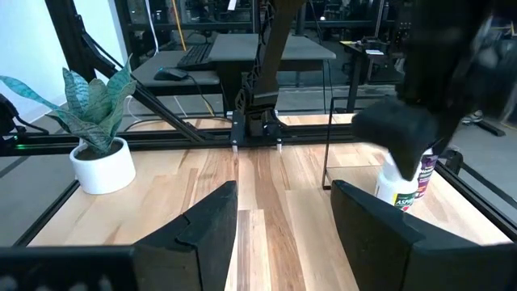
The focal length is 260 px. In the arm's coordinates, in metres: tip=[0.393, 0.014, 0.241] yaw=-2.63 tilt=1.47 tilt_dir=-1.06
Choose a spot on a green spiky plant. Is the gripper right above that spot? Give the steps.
Green spiky plant: at (96, 121)
Where the gripper would land: below the image
Offset right in the image ≈ -0.294 m
Offset up in the image ≈ 0.320 m
Image right, in the arm's axes = (cos(yaw), sin(yaw)) = (cos(-2.63), sin(-2.63)) = (-0.872, -0.490)
Image up, in the arm's axes = (-sin(yaw), cos(yaw)) = (0.490, -0.872)
Move = offset right · image right + offset up · image up = -0.294 · (-0.872, -0.490) + 0.320 · (0.490, -0.872) = (0.413, -0.135) m
New position = tip + move = (0.393, 0.014) + (0.413, -0.135) = (0.806, -0.121) m
Distance to move = √(0.413² + (-0.135)²) = 0.435 m
Lined up (within 0.02 m)? 0.435 ≥ 0.02, so no
